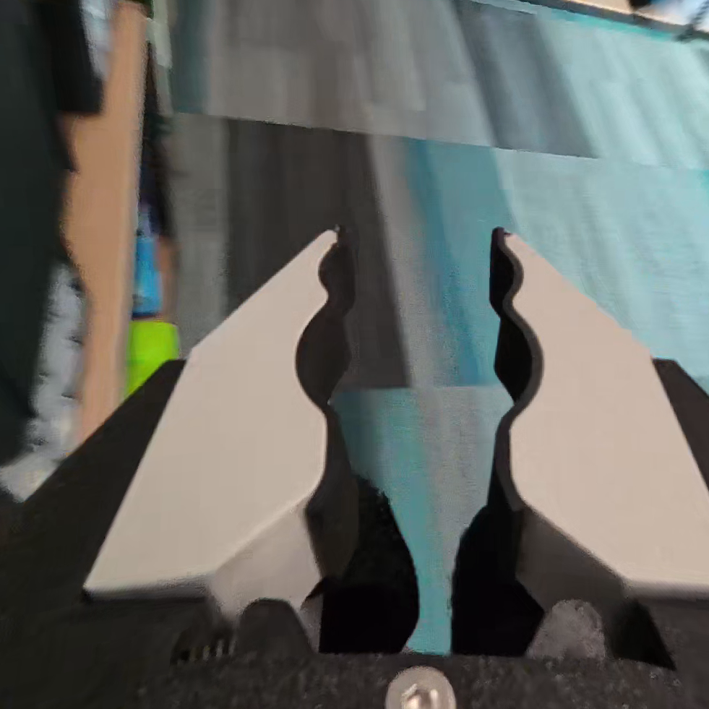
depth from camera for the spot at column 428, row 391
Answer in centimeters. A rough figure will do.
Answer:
about 151 cm
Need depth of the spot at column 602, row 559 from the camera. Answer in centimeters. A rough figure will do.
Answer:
about 6 cm
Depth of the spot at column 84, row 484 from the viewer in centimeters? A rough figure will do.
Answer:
about 8 cm
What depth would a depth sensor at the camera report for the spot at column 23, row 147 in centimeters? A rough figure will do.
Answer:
about 38 cm
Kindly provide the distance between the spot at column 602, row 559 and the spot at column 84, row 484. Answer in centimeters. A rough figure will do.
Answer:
about 6 cm
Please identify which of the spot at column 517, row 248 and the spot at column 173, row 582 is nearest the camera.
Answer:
the spot at column 173, row 582
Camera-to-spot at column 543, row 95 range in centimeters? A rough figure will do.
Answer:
about 220 cm
